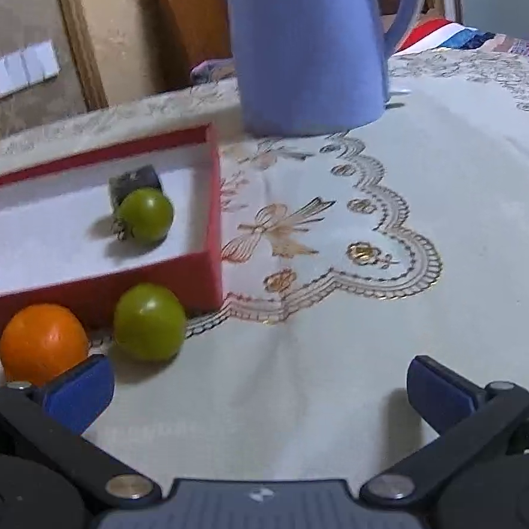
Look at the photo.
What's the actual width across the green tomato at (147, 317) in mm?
31

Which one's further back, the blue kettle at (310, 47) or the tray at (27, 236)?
blue kettle

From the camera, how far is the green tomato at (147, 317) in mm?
177

